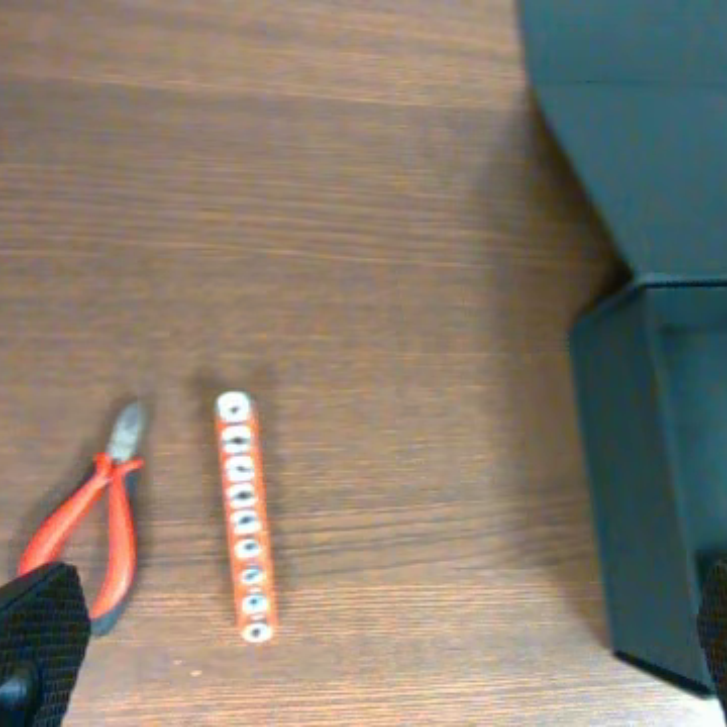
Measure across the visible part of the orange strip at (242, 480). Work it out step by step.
True size: about 12.0 cm
Edge pixels: (233, 392), (259, 641)
Apparent size = sqrt((259 - 233)^2 + (641 - 392)^2) = 250 px
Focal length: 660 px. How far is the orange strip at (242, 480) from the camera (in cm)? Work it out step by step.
Depth = focal length * true size / apparent size = 660 * 12.0 / 250 = 31.7 cm
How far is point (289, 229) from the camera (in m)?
0.372
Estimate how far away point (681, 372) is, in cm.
38.5
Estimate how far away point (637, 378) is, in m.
0.313
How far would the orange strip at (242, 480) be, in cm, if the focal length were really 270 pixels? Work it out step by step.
Depth = focal length * true size / apparent size = 270 * 12.0 / 250 = 13.0 cm
